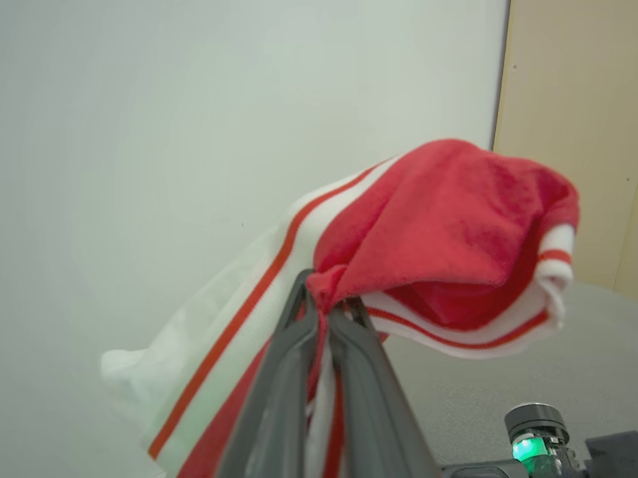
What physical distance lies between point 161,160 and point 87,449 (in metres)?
0.550

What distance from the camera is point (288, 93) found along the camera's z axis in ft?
2.527

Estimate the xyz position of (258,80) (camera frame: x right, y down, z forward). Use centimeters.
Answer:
(-13.1, -34.4, 71.5)

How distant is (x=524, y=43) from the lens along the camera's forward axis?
1157 mm

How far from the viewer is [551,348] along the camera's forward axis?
65.6cm

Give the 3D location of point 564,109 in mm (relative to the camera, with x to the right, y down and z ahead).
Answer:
(830, -440, 1094)

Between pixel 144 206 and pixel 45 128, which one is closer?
pixel 45 128

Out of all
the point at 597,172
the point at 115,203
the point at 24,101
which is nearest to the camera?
the point at 24,101

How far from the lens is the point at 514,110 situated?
1.182 metres

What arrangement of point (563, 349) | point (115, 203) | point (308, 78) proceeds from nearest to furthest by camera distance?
point (115, 203) → point (563, 349) → point (308, 78)

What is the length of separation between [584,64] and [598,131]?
236mm

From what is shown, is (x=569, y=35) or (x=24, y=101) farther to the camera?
(x=569, y=35)

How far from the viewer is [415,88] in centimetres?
110.7

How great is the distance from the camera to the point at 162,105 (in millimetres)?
590

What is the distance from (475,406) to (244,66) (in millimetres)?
790

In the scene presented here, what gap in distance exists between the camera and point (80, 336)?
53.5 cm

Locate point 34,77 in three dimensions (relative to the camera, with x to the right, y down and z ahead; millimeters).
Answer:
(-416, -238, 462)

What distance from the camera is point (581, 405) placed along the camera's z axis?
0.522 m

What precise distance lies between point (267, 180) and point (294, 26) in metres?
0.360

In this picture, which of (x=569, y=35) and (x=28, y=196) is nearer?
(x=28, y=196)

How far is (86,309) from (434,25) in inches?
51.12

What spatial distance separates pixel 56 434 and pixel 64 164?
0.458 m

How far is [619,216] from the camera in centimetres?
109.7
